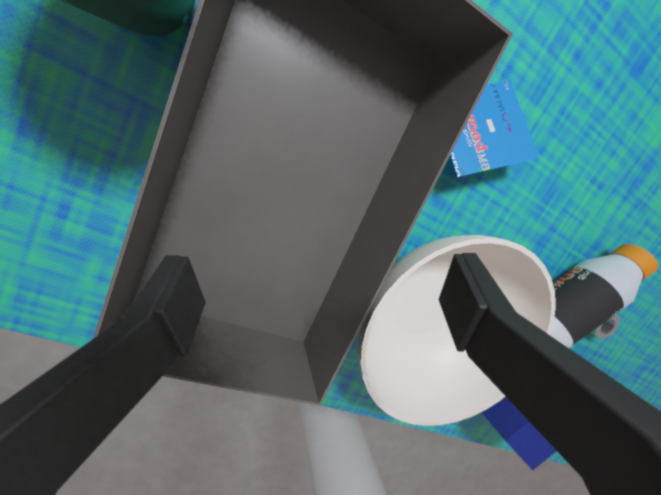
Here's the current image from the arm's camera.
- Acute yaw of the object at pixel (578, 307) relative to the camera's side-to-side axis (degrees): 34
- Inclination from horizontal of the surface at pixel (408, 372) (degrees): 48
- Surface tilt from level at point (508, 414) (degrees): 90
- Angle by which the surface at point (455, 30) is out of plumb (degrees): 0
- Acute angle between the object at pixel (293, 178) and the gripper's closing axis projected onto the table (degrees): 65
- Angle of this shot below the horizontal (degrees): 67
